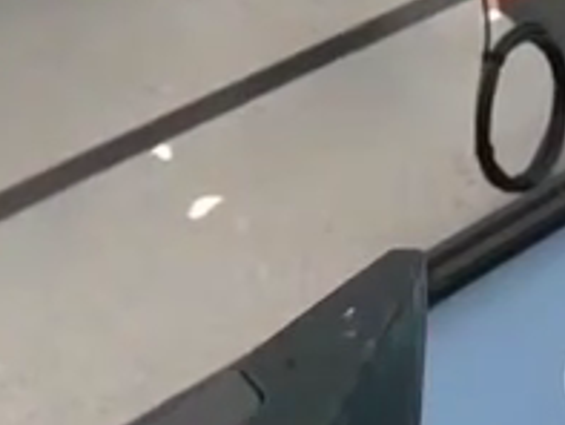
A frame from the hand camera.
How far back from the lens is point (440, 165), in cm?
172.5 cm
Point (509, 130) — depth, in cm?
165.4 cm
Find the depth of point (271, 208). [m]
1.754 m
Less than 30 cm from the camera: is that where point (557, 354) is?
No
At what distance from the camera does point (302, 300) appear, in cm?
160.0 cm
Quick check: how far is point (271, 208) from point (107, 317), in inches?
13.1 in
